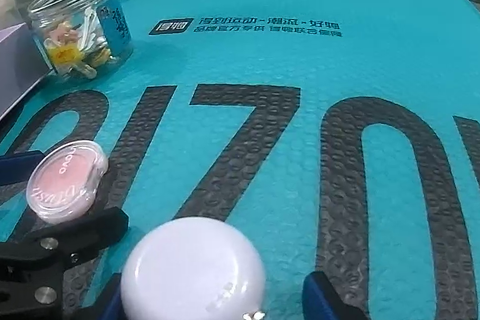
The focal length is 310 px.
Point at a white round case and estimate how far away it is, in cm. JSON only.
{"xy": [193, 294], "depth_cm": 9.0}
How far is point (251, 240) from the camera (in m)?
0.134
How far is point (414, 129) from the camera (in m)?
0.159
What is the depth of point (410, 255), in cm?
11.7
